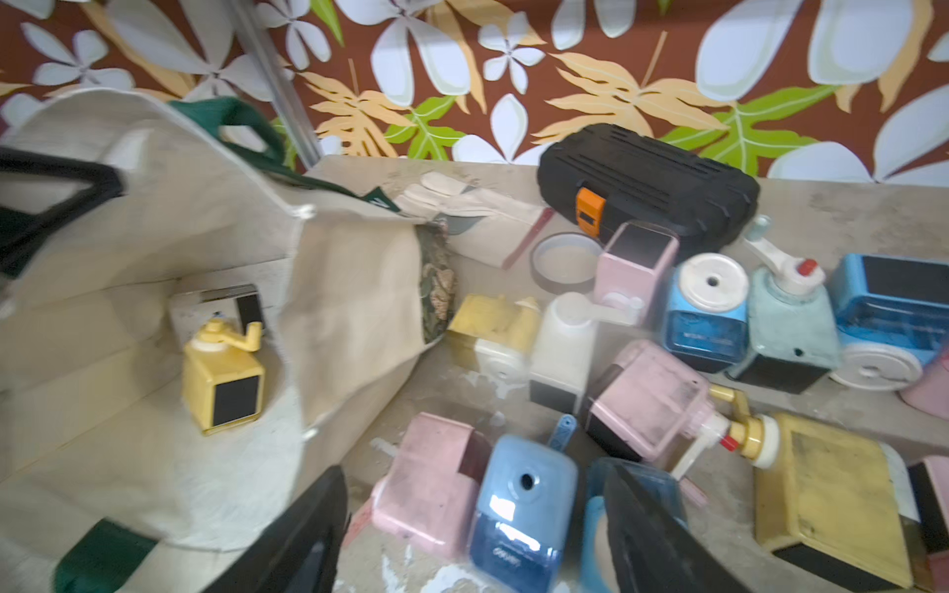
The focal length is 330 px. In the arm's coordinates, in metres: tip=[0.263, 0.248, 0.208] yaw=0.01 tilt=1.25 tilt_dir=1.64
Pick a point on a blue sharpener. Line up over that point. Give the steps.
Blue sharpener: at (518, 509)
Going straight down, the gripper lands at: (514, 566)
Gap right in the picture ≈ 0.006 m
Gap up in the picture ≈ 0.024 m
Picture right, in the arm's axes = (cos(yaw), sin(yaw)) = (cos(0.01), sin(0.01)) = (1.000, 0.010)
Picture up, in the arm's axes = (-sin(yaw), cos(yaw)) = (-0.010, 1.000)
Move = gap right * picture right + gap up * picture up = 0.006 * (1.000, 0.010) + 0.024 * (-0.010, 1.000) = (0.006, 0.024) m
Target = tip + move = (0.263, 0.248) + (0.006, 0.024) = (0.269, 0.272) m
Distance to move = sqrt(0.006^2 + 0.024^2) = 0.025 m
Lined up before moving (within 0.02 m)? 0.025 >= 0.02, so no
